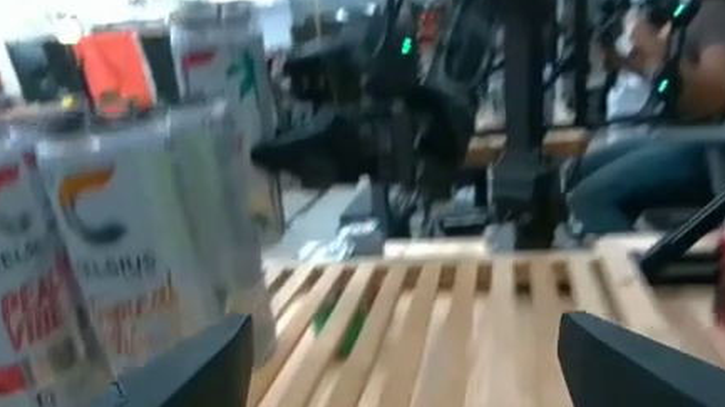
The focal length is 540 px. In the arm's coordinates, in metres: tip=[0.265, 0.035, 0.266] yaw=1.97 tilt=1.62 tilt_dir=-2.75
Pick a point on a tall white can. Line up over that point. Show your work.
Tall white can: at (218, 41)
Spot straight below the gripper: below the picture
Gap right in the picture: about -0.104 m
Gap up in the picture: about 0.313 m
Picture right, in the arm's axes = (cos(yaw), sin(yaw)) = (cos(1.97), sin(1.97)) = (-0.389, 0.921)
Picture up, in the arm's axes = (-sin(yaw), cos(yaw)) = (-0.921, -0.389)
Move = gap right * picture right + gap up * picture up = -0.104 * (-0.389, 0.921) + 0.313 * (-0.921, -0.389) = (-0.248, -0.218) m
Target = tip + move = (0.265, 0.035) + (-0.248, -0.218) = (0.017, -0.183) m
Length of the move = sqrt((-0.248)^2 + (-0.218)^2) = 0.330 m
Lined up to begin with (within 0.02 m)? 0.330 >= 0.02, so no
